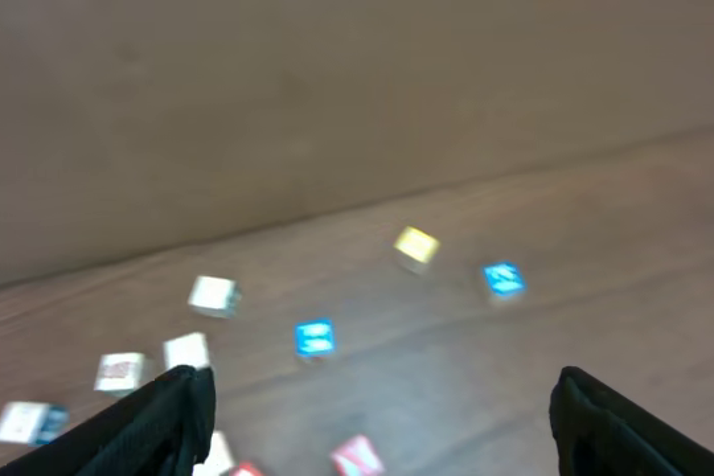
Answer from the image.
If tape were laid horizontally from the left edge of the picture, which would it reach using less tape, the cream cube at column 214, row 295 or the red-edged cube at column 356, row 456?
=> The cream cube.
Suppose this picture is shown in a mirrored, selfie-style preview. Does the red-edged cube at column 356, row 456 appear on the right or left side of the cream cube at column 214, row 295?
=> Left.
